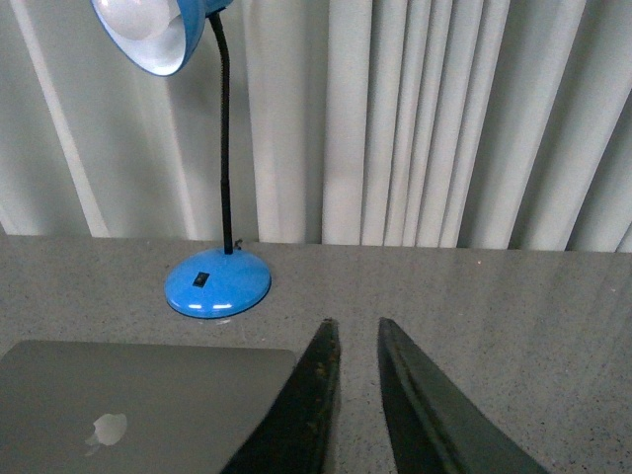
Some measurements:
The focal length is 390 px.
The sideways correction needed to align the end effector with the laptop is 218 mm to the left.
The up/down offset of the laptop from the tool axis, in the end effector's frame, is 242 mm down.
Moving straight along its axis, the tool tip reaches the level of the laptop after 157 mm.
